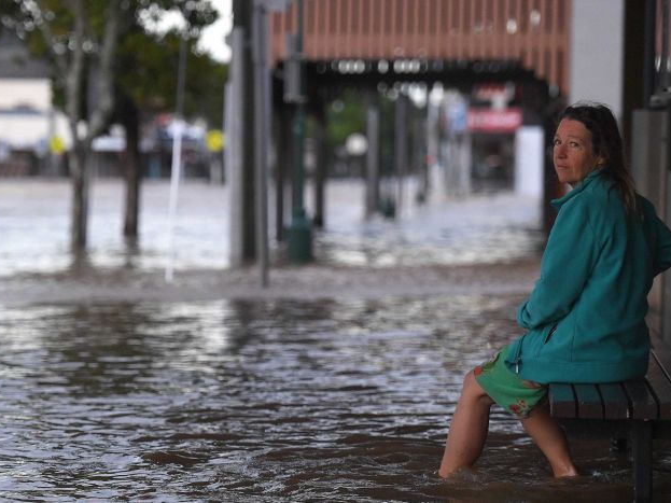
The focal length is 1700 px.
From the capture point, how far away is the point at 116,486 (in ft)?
21.7

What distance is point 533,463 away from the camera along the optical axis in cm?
715

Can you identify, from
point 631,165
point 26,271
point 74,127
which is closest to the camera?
point 631,165

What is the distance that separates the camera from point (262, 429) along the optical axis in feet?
26.6

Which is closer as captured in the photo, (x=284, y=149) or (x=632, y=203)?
(x=632, y=203)

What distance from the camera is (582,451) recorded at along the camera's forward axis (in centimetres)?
746

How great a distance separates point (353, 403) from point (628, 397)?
3.31 m

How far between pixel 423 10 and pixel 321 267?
4.68m

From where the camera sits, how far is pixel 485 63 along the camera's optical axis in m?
27.7

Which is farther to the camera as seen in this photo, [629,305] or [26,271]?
[26,271]

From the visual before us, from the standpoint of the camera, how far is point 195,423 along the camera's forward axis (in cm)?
825

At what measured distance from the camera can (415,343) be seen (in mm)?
12048

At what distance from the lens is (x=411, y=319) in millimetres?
13884

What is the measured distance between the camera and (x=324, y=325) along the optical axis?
13.3 m

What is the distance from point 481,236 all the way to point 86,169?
818cm

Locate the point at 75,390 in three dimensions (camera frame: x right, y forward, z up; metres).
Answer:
(-1.44, 9.43, -0.77)

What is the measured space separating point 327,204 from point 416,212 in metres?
6.79

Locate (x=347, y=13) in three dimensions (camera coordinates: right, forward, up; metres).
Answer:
(0.16, 23.48, 3.28)

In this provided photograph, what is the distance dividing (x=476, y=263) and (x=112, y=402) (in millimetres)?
12982

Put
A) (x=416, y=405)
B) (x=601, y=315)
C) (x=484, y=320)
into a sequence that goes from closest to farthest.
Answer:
(x=601, y=315)
(x=416, y=405)
(x=484, y=320)

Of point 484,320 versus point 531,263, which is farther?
point 531,263

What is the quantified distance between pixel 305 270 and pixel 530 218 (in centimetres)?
2208

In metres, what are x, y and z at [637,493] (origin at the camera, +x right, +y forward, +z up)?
(1.07, 6.07, -0.86)
